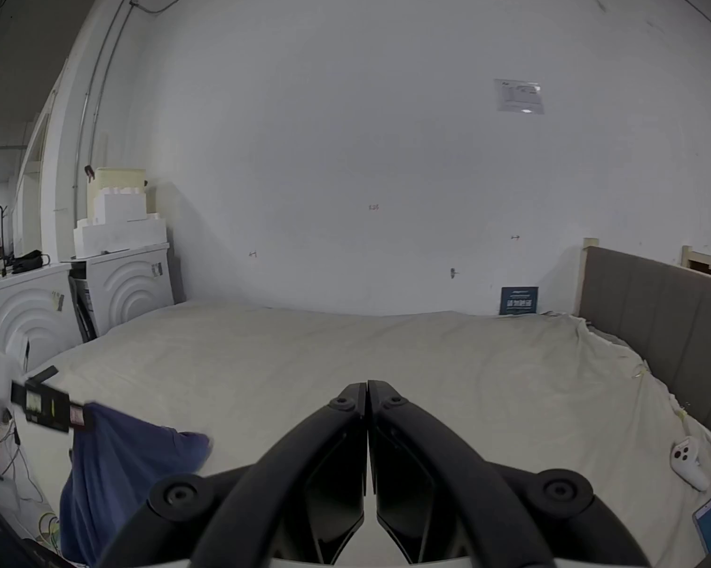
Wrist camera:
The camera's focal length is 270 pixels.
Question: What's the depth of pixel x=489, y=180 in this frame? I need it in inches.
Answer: 37.6 inches from the camera.

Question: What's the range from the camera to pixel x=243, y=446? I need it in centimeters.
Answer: Looks like 43.3 centimeters.

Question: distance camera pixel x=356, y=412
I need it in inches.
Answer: I'd say 3.4 inches.

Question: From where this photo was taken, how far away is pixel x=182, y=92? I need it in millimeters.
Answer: 1245 millimeters.

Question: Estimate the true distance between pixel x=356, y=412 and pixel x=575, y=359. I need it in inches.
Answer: They're about 31.6 inches apart.

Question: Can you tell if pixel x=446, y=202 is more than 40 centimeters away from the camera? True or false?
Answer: True.

